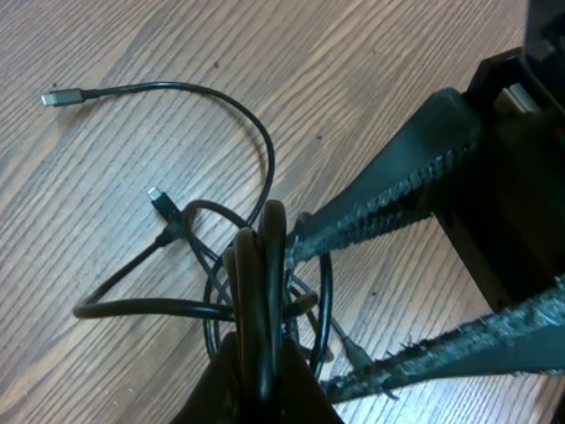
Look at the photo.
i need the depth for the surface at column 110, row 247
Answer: ~299 mm.
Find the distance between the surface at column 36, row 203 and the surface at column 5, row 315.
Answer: ~82 mm.
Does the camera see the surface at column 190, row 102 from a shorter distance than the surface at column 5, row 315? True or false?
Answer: False.
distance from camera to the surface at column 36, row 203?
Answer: ~293 mm.
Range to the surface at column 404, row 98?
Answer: ~378 mm.
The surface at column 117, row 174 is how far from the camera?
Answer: ~309 mm.
